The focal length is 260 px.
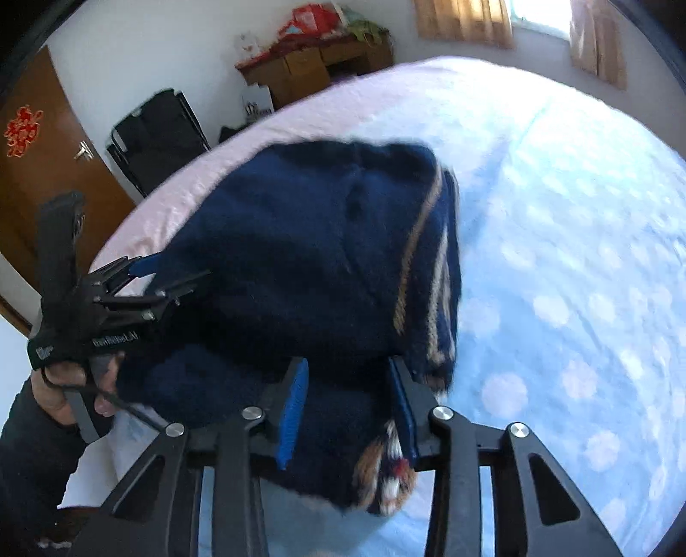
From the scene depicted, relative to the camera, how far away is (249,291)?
14.7 cm

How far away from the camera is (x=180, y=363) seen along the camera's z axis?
143mm

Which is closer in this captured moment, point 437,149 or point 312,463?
point 312,463

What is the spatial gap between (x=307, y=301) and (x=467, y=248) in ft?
0.358

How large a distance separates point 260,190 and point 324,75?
179.9 centimetres

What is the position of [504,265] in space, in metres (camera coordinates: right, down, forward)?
(0.103, -0.018, 0.146)

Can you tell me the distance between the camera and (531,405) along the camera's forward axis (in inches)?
3.90

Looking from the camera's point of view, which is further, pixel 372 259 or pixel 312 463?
pixel 372 259

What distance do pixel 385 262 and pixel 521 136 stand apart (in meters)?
0.310

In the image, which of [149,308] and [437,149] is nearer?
[149,308]

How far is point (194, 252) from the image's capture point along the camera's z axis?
0.170 m

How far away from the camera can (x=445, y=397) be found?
0.116 m

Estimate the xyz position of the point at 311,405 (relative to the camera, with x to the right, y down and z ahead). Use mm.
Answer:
(-16, 54, 118)

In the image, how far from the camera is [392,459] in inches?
3.85

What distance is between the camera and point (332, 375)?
4.88 inches

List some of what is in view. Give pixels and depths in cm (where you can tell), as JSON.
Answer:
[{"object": "bed sheet", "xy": [578, 223]}, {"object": "wooden desk", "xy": [317, 64]}, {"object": "brown door", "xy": [38, 163]}, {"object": "black folding chair", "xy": [158, 128], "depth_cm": 108.8}]

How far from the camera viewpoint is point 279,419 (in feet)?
0.237

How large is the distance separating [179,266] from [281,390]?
144 mm
